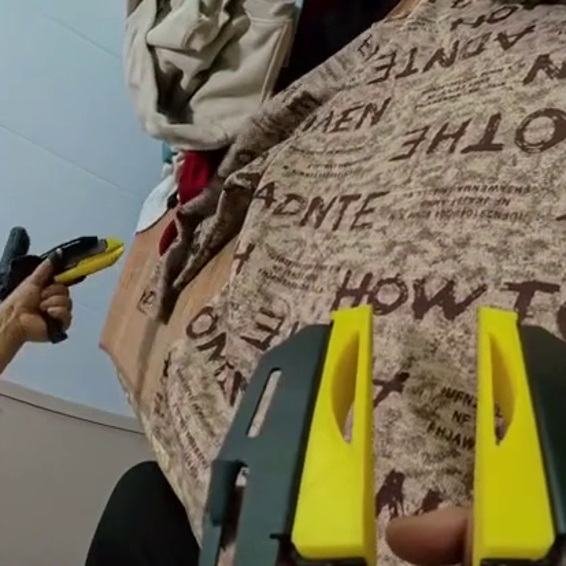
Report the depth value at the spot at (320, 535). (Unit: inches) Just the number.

2.3

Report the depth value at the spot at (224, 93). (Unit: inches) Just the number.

21.2

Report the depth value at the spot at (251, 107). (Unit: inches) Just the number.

20.5

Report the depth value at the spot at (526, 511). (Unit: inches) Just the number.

2.0

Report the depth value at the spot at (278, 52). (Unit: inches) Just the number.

19.9

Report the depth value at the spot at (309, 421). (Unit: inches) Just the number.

3.2

